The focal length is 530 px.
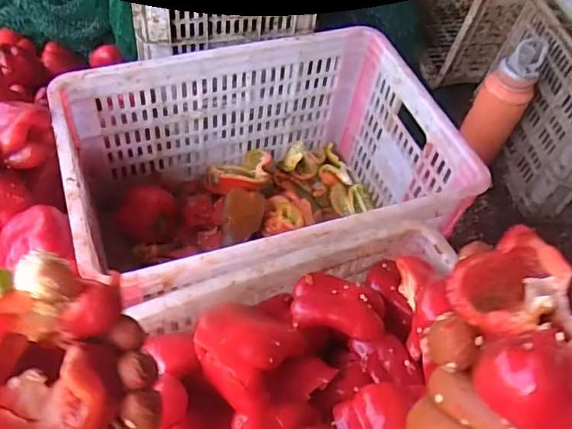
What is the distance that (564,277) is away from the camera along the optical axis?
0.28 m

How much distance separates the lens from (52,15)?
3.471ft

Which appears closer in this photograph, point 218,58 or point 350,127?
point 218,58

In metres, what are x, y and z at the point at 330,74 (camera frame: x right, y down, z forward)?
(0.075, -0.237, 0.907)

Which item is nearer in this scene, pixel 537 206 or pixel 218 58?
pixel 218 58

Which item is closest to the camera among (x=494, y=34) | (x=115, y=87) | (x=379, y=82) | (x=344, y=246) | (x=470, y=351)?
(x=470, y=351)

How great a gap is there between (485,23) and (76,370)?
1.11 metres

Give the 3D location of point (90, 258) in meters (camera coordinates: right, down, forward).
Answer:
(-0.211, 0.048, 0.560)

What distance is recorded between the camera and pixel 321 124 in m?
0.99

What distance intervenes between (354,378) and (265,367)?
114 mm

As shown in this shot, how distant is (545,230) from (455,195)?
48.4 centimetres

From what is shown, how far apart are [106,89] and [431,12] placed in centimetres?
95.2

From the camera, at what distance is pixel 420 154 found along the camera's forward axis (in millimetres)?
807

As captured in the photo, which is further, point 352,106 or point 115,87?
point 352,106

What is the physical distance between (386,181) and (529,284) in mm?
648

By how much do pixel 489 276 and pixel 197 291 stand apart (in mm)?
349

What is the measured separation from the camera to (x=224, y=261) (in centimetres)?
58.1

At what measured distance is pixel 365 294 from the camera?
1.873 ft

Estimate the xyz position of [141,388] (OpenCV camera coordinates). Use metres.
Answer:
(-0.071, 0.086, 0.259)

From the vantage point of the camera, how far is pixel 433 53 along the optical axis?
1268mm

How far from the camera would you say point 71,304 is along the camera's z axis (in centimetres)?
26.7

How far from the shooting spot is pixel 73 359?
9.95 inches

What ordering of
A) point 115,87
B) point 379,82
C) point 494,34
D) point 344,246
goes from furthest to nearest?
point 494,34, point 379,82, point 115,87, point 344,246
